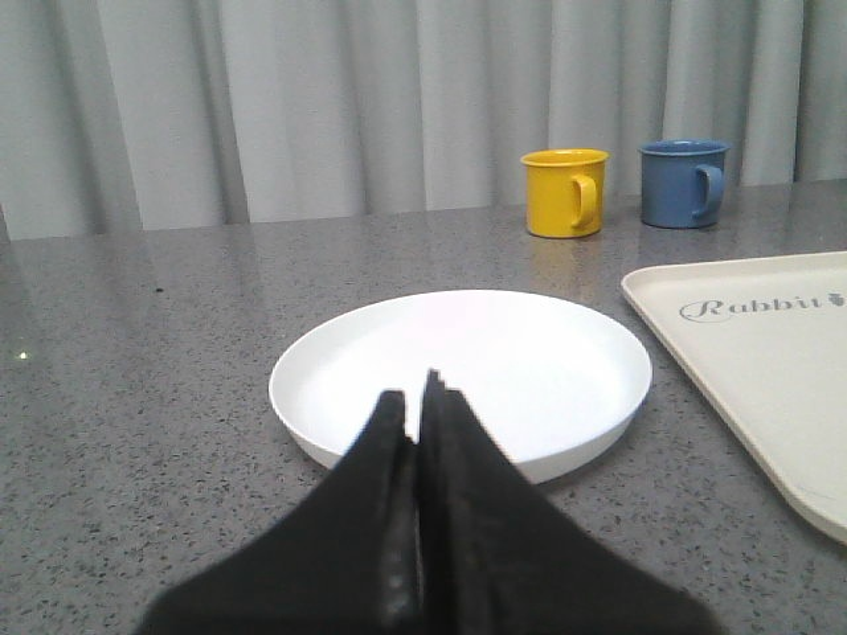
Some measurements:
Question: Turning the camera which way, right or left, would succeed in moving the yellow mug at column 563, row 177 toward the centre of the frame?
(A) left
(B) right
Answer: (B)

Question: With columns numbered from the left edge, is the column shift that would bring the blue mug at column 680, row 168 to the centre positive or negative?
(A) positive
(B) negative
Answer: (B)

